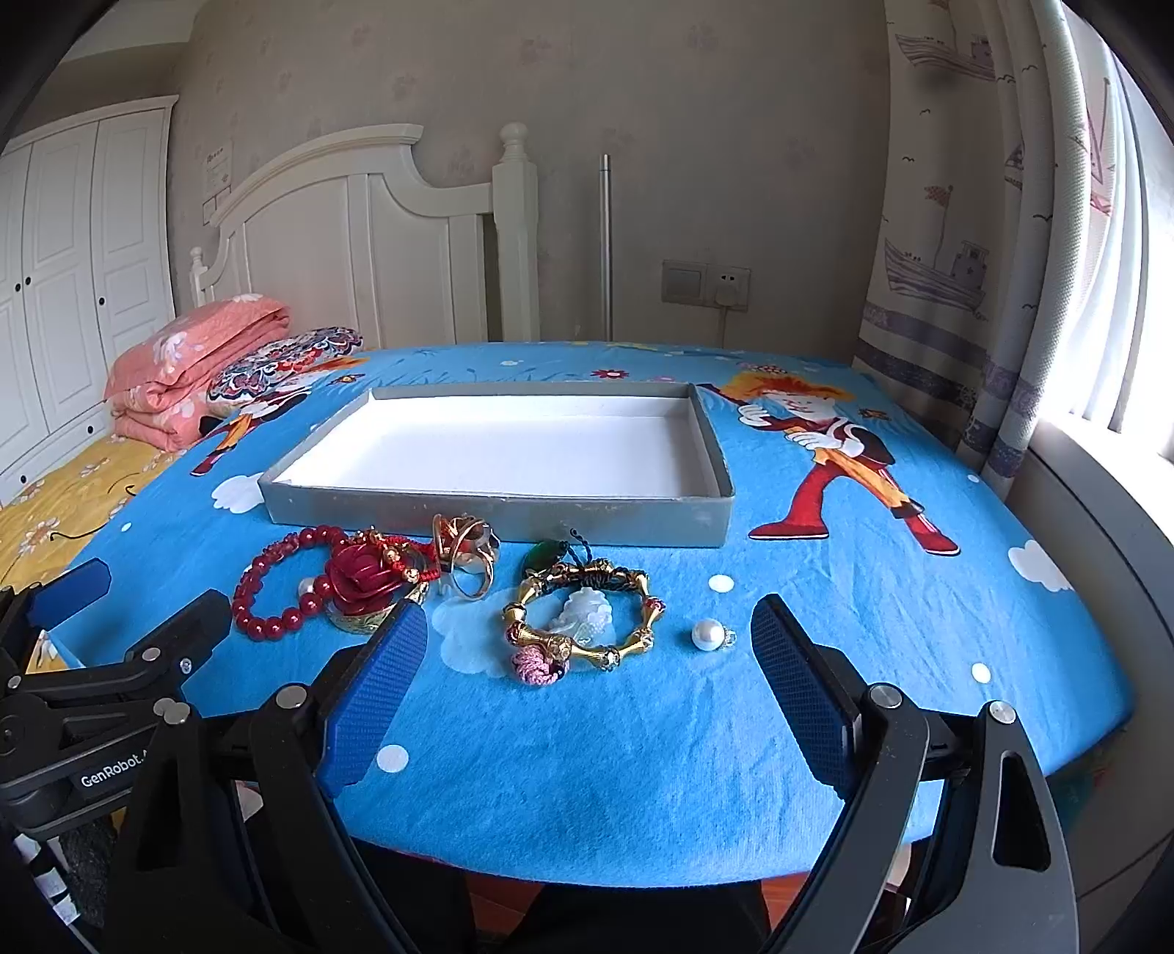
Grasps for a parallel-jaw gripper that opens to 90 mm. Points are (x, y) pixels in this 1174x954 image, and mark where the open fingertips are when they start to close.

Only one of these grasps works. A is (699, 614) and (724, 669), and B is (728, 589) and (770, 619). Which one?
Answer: A

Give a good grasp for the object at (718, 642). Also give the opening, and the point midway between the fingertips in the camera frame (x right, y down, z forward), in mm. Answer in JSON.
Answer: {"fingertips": [[706, 613], [716, 672]], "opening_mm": 32, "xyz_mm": [51, 66, 179]}

